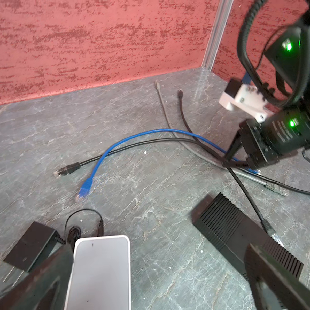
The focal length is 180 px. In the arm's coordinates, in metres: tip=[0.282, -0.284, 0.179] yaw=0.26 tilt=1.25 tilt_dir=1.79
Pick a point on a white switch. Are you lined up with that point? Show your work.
White switch: at (100, 274)
Spot straight below the gripper: (138, 301)
Error right in the image ~ -0.049 m
Error up in the image ~ 0.021 m
Image right, in the arm's axes = (cos(yaw), sin(yaw)) = (cos(0.26), sin(0.26)) = (0.966, 0.257)
Image up, in the arm's axes = (-sin(yaw), cos(yaw)) = (-0.257, 0.966)
Move = error right * image right + error up * image up = -0.049 * (0.966, 0.257) + 0.021 * (-0.257, 0.966) = (-0.053, 0.008) m
Goal = tip + move = (0.282, -0.284) + (-0.053, 0.008) = (0.229, -0.276) m
Distance to move = sqrt((-0.053)**2 + 0.008**2) = 0.054 m
Lined up (within 0.02 m)? 0.054 >= 0.02, so no
